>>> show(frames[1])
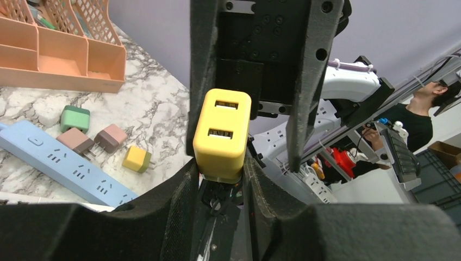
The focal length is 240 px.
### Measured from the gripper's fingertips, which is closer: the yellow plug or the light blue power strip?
yellow plug

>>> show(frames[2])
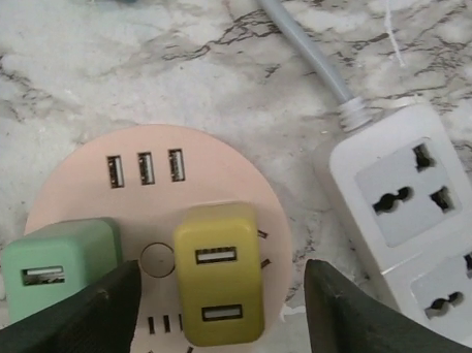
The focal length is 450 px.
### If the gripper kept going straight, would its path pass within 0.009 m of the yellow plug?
No.

